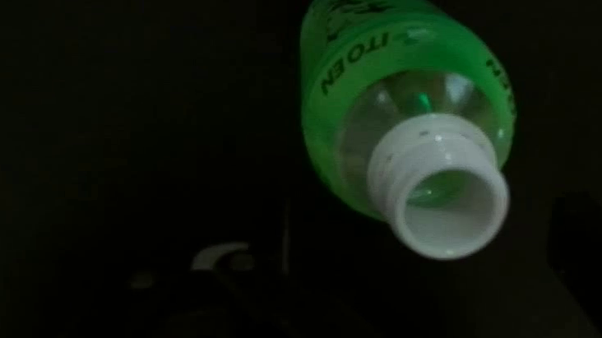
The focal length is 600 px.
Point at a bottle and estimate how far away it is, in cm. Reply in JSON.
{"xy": [409, 113], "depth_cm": 15.4}
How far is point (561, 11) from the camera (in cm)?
32.1
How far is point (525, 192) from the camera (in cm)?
36.3
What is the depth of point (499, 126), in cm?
16.3
